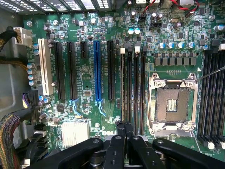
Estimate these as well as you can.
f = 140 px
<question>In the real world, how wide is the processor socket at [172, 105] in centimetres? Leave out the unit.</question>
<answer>7.4</answer>
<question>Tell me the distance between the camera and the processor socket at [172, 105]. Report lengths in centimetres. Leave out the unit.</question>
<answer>21.8</answer>
